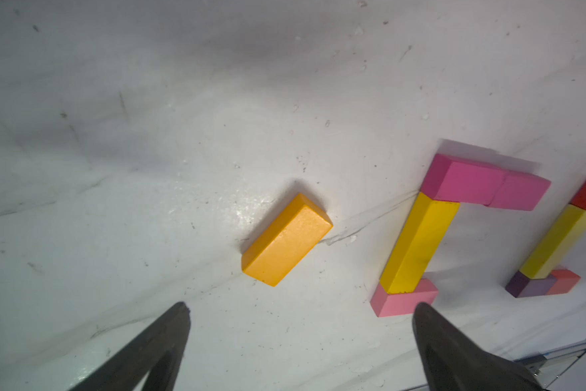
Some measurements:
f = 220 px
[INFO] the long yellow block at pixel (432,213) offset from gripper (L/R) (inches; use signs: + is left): -3.8
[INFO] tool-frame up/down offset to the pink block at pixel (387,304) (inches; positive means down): 3.6
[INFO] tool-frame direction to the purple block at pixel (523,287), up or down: down
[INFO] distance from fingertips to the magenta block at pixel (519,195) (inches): 7.9
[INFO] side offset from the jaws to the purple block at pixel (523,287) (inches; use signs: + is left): -10.3
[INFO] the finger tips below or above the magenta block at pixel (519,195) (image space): below
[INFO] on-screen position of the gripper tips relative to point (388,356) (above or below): above
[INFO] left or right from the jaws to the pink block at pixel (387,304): right
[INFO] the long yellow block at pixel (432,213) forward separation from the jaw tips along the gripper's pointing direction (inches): 3.1
